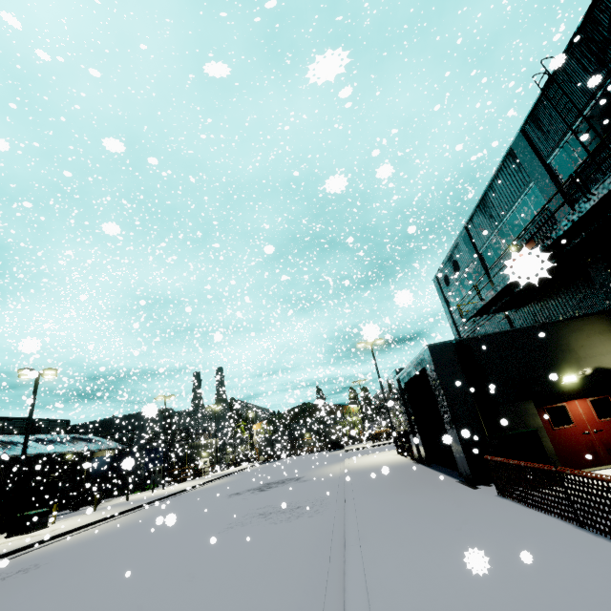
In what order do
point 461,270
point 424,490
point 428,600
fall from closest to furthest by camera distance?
1. point 428,600
2. point 424,490
3. point 461,270

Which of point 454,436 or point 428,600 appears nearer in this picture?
point 428,600

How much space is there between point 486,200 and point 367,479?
1851cm

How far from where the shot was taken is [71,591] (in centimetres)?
809

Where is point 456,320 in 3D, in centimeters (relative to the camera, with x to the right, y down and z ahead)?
(1388, 136, 2802)

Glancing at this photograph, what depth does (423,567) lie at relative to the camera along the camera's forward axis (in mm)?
5254

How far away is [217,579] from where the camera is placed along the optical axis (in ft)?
23.4

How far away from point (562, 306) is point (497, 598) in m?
16.0

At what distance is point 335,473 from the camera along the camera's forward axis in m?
22.6

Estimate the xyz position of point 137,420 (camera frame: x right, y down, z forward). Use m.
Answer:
(-24.20, 16.62, 44.12)

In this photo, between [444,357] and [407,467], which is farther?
[407,467]

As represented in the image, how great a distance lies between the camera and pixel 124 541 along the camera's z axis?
12.8 m

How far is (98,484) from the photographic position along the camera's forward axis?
1644 inches

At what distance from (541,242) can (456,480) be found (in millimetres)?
9664

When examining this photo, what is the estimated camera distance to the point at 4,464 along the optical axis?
32.1 m

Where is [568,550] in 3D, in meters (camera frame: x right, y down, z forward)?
(4.26, 3.96, 4.95)

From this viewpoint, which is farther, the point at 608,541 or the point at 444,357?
the point at 444,357

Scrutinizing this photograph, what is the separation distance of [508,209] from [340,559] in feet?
64.2

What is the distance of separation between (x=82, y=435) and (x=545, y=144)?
186ft

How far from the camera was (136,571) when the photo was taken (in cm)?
873

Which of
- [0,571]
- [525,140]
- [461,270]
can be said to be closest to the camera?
[0,571]

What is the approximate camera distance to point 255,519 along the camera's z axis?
40.6ft

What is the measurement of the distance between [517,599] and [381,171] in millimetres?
5585
